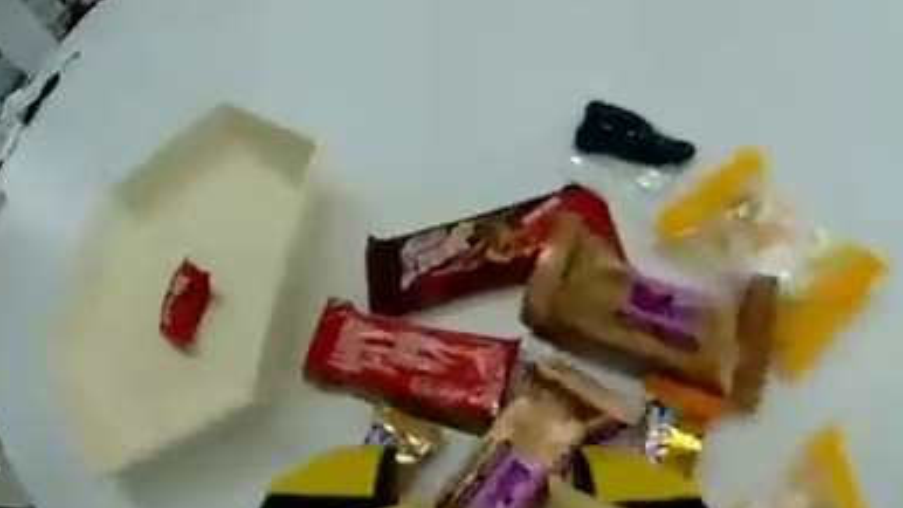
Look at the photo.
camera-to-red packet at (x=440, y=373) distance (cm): 16
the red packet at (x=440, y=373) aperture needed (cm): 3
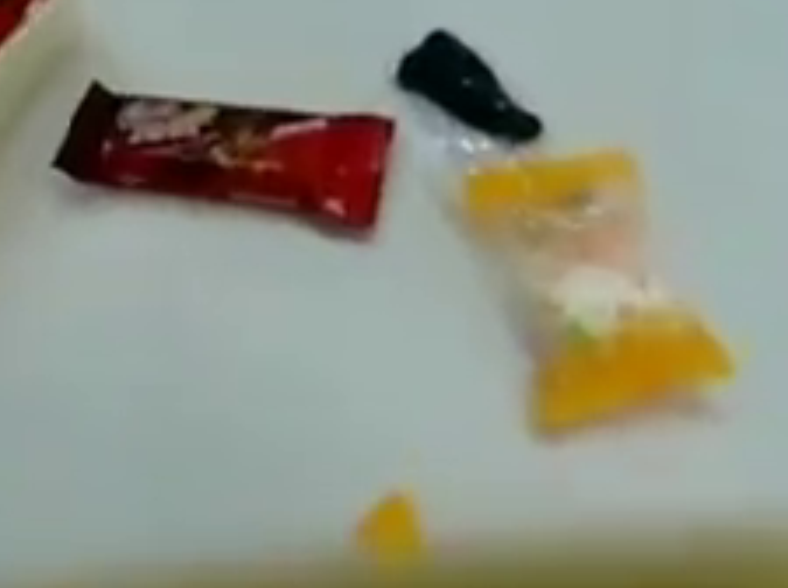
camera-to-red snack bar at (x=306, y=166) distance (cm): 20
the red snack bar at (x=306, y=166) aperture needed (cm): 3
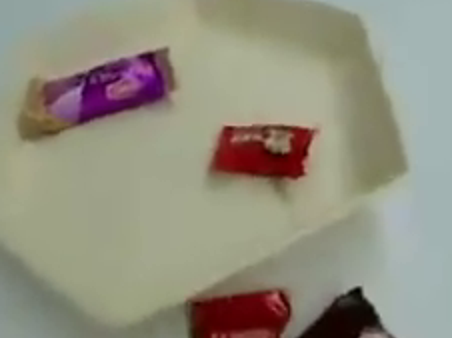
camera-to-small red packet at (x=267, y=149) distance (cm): 18
